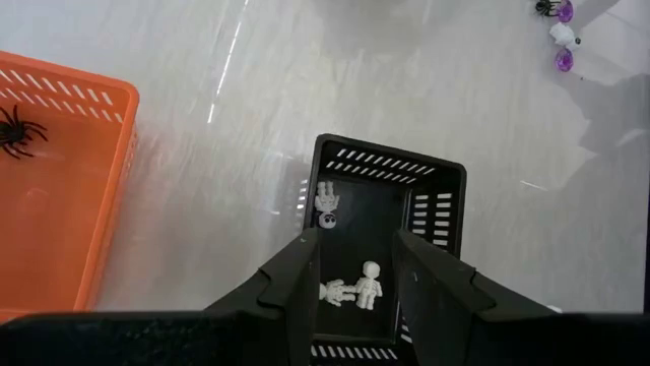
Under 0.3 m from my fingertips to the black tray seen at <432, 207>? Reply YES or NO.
YES
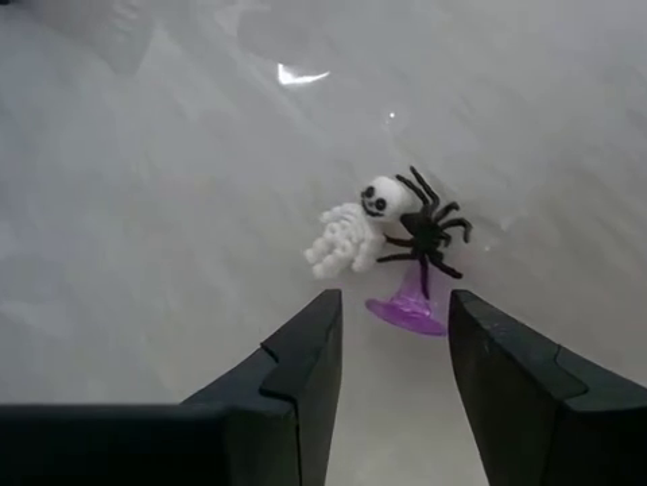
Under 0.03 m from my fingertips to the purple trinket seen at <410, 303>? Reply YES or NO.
YES
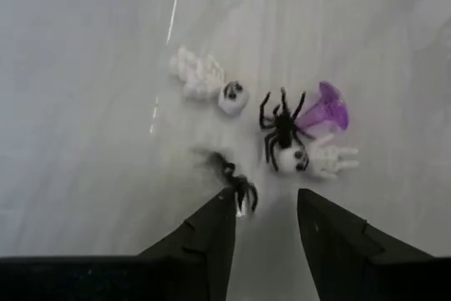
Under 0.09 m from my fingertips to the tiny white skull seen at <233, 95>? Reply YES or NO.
YES
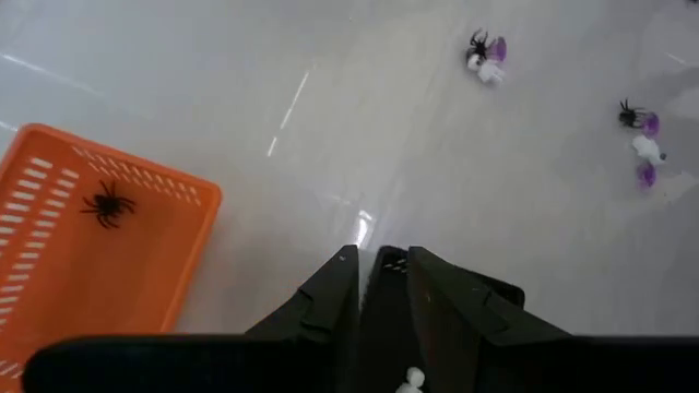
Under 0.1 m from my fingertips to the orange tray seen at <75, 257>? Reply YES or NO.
NO
